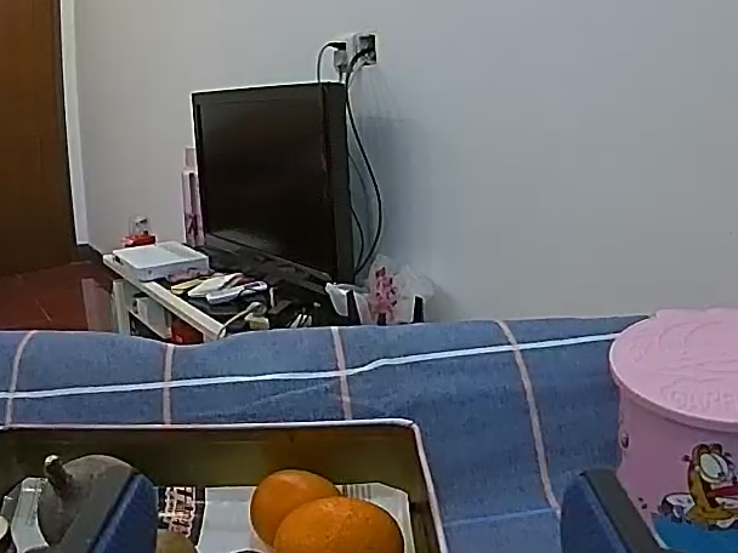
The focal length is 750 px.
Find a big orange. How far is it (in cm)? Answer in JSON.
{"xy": [268, 502], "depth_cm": 29.8}
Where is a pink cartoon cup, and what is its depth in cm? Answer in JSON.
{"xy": [726, 399], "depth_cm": 24.6}
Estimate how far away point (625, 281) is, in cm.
118.5
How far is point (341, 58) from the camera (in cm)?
174.6
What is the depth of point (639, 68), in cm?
109.0
